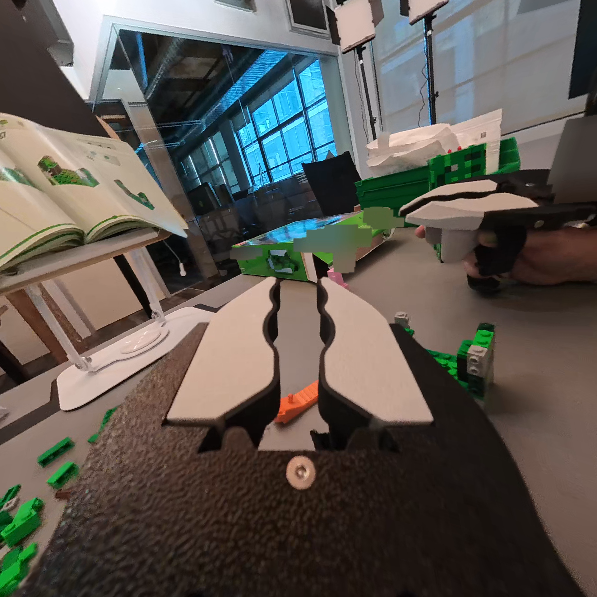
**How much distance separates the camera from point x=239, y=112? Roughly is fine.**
482 centimeters

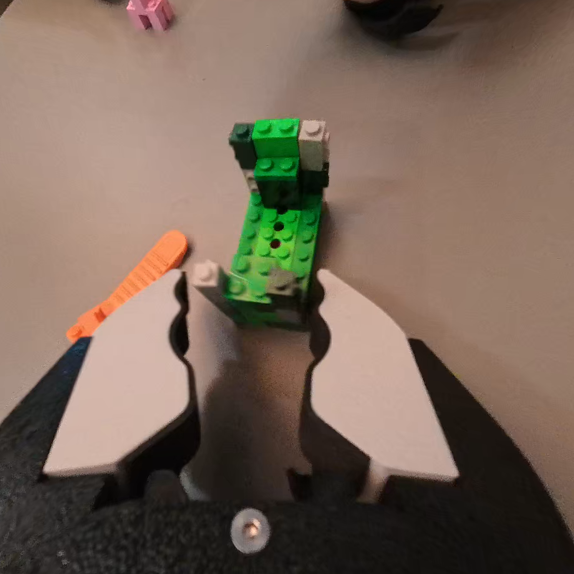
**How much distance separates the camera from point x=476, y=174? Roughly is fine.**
16 centimeters

